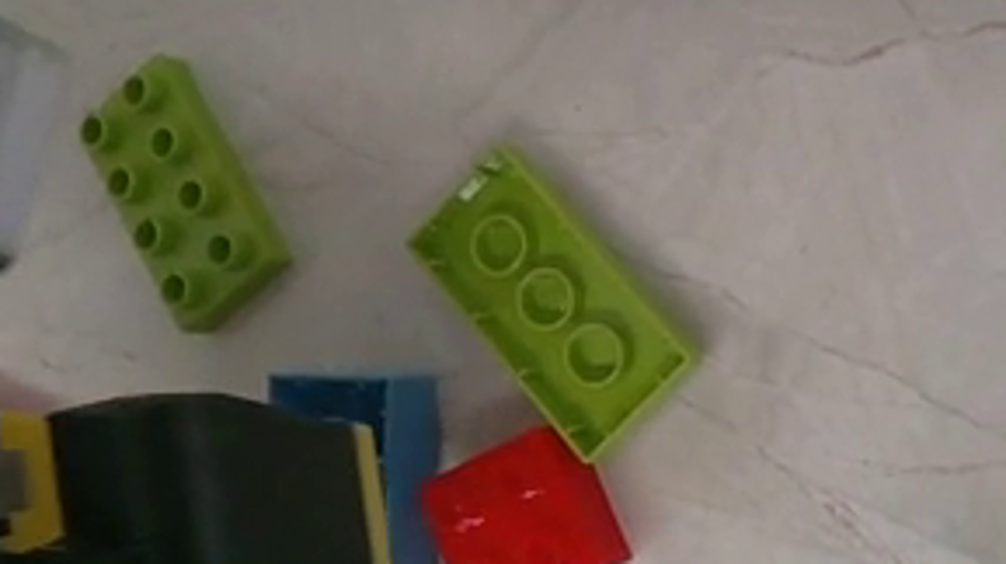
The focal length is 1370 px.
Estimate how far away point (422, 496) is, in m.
0.287
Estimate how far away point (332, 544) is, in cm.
23.2
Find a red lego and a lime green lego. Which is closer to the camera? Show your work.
Red lego: at (523, 520), depth ≈ 27.8 cm
Lime green lego: at (207, 235), depth ≈ 32.7 cm
Depths: 27.8 < 32.7
Closer: red lego
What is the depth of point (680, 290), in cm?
28.6
